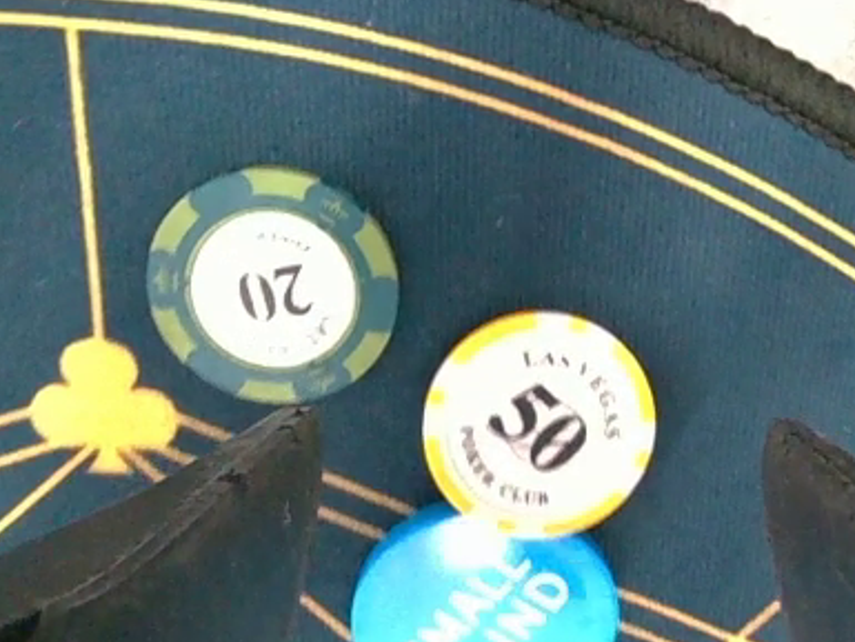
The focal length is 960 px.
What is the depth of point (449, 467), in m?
0.17
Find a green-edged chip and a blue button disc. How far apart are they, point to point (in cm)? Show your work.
Green-edged chip: at (272, 249), depth ≈ 15.3 cm
Blue button disc: at (487, 609), depth ≈ 17.9 cm
Offset across the image ≈ 7.3 cm
Depth offset = 17.9 - 15.3 = 2.6 cm
Distance = √(offset across the image² + depth offset²) = √(7.3² + 2.6²) = 7.7 cm
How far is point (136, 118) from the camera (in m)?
0.15
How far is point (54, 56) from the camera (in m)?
0.14
